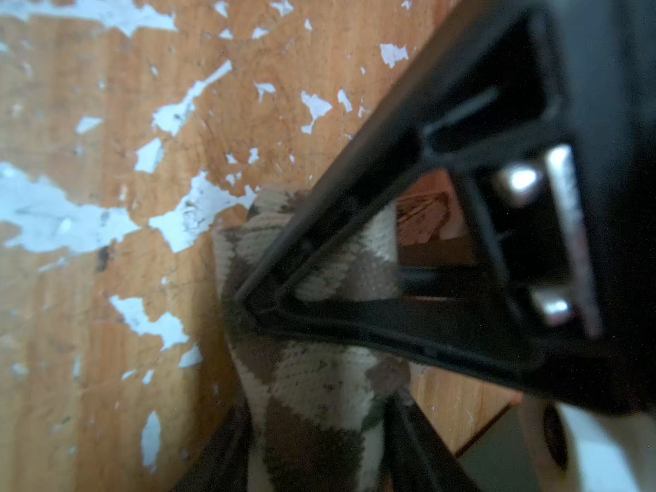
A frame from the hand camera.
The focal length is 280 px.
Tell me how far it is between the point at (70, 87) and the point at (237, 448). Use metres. 0.090 metres
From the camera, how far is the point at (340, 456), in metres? 0.071 metres
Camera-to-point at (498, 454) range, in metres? 0.202 metres
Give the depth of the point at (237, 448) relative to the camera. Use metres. 0.069 metres
